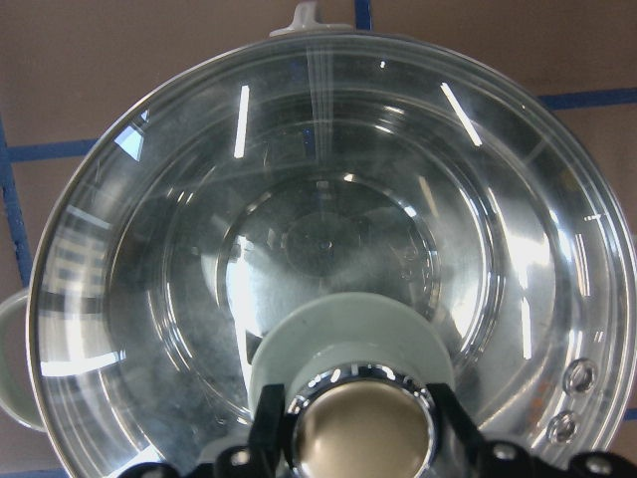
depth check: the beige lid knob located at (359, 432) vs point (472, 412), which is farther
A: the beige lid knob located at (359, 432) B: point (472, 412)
B
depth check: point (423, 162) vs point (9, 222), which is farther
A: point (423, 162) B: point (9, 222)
B
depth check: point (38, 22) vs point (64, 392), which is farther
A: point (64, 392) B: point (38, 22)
B
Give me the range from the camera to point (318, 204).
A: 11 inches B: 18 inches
A
